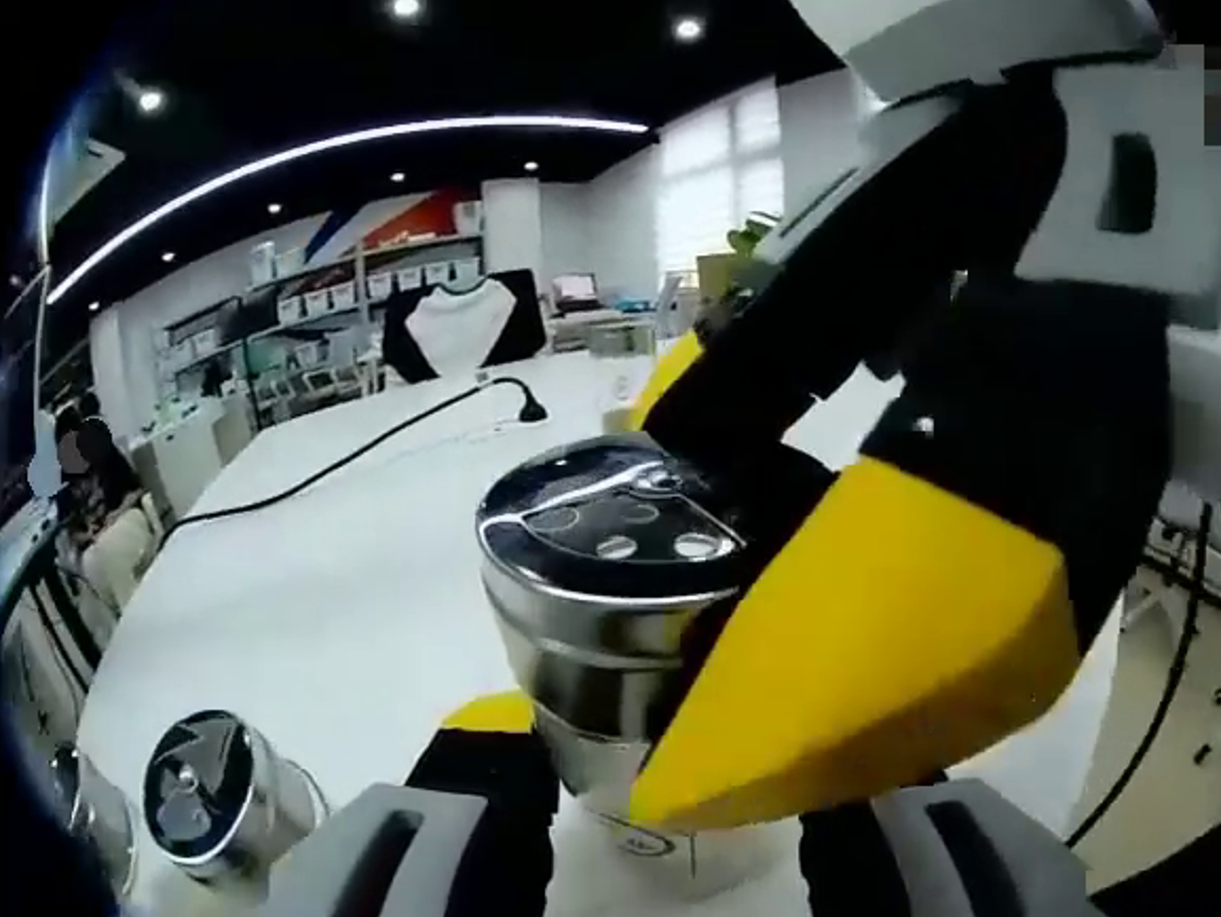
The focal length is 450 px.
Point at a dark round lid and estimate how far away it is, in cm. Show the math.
Pixel: (609, 518)
Edges: (478, 517), (725, 517)
Apparent span = 725 - 478 = 247 px
Physical span: about 3.4 cm
Distance = focal length * physical span / apparent span = 450 * 3.4 / 247 = 6.2 cm
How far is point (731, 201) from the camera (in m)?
3.014
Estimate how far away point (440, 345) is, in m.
1.027
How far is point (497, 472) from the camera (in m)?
0.388
